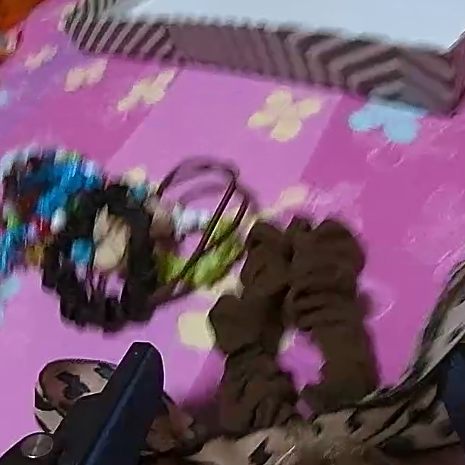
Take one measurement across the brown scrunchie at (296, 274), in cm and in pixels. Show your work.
True size ~ 5.0 cm
Opposite edges: (215, 332), (364, 315)
Apparent size = sqrt((364 - 215)**2 + (332 - 315)**2) = 150 px
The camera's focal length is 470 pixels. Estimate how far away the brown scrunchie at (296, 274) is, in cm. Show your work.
Distance from the camera = focal length * true size / apparent size = 470 * 5.0 / 150 = 15.7 cm
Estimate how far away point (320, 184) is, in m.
0.198
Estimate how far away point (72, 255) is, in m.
0.191
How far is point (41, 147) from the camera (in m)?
0.277
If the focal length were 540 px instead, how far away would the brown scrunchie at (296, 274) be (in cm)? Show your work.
Distance from the camera = focal length * true size / apparent size = 540 * 5.0 / 150 = 18.0 cm
